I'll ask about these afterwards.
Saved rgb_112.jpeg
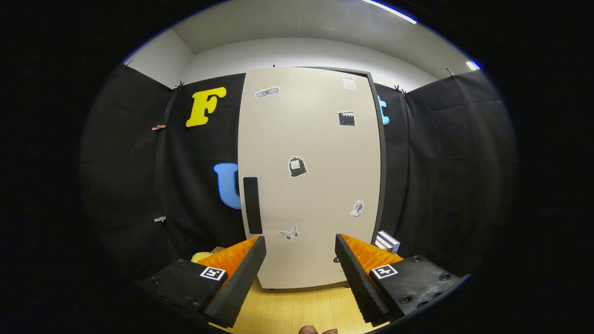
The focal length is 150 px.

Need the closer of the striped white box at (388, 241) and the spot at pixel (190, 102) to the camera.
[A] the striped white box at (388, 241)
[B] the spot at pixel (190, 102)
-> A
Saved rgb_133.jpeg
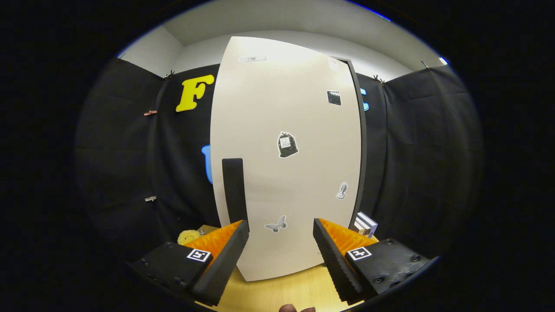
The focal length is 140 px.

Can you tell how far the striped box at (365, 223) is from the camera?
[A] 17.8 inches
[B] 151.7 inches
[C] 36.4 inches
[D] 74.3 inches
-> A
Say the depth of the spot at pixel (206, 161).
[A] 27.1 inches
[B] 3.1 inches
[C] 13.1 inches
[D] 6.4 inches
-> A
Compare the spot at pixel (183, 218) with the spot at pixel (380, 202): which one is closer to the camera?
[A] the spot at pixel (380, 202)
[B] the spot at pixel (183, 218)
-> B
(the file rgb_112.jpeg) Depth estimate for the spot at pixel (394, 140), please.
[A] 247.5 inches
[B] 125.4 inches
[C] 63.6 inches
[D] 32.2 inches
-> D
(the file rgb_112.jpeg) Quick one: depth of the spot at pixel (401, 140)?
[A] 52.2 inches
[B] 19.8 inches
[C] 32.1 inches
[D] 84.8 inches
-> C
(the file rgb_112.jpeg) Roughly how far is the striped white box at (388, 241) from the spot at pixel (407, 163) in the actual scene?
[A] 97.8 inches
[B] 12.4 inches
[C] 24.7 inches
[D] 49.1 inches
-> C
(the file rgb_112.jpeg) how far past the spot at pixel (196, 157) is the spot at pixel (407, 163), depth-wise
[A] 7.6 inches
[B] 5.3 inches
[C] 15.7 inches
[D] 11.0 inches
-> B
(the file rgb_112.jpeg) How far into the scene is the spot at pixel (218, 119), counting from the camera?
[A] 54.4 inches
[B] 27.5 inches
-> B
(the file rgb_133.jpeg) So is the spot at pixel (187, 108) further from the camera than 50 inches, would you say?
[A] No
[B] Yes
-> A
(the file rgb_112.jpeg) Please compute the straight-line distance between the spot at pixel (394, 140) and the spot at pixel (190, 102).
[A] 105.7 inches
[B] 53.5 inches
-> B
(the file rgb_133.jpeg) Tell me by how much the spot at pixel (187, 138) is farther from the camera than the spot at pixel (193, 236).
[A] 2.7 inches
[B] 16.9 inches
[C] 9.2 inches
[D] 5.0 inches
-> C
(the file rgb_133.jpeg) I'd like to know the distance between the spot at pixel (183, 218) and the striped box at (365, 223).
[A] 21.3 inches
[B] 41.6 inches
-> B
